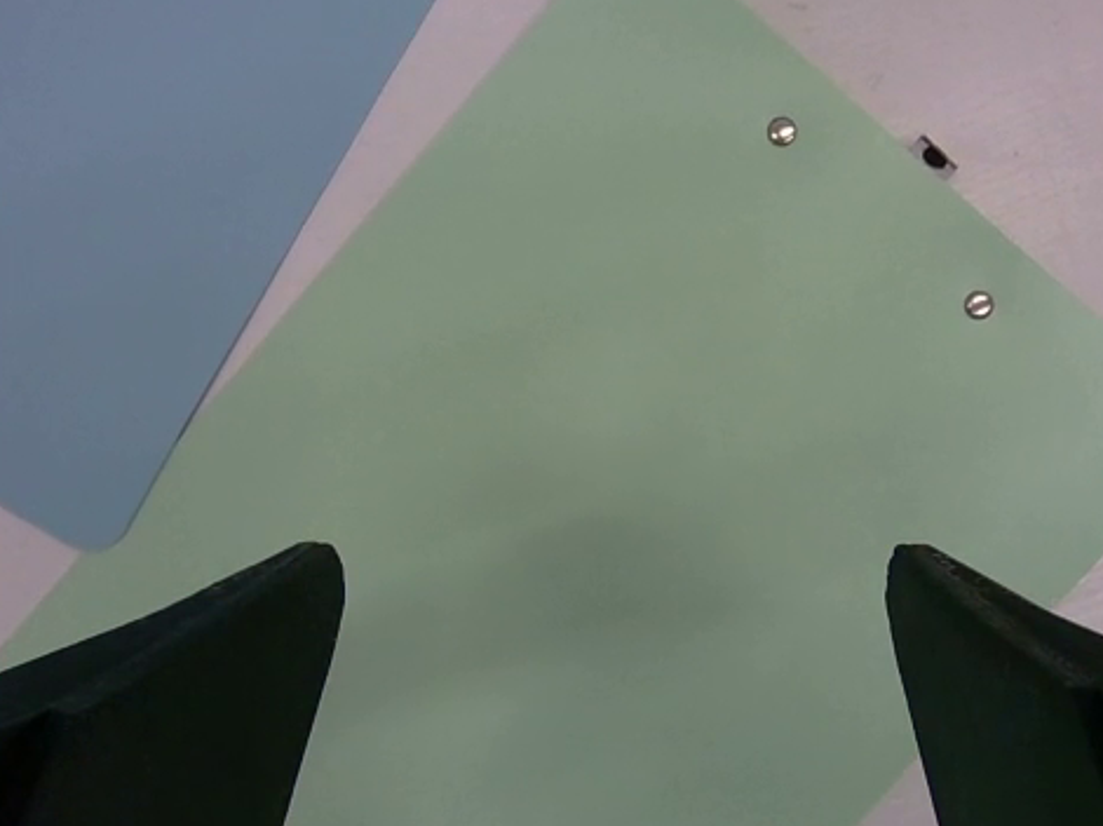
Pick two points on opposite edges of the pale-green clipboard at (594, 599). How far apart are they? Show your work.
Actual size ≈ 21.8 cm
Edge pixels: (282, 323), (850, 825)
Size in the image = √((850 - 282)² + (825 - 323)²) = 758 px
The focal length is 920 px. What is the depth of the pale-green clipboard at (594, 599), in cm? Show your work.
Depth = focal length × actual size / size in the image = 920 × 21.8 / 758 = 26.5 cm
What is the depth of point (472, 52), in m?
0.258
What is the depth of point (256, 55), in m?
0.257
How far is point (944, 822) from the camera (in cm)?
12.4
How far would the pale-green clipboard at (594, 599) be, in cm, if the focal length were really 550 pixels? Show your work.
Depth = focal length × actual size / size in the image = 550 × 21.8 / 758 = 15.8 cm
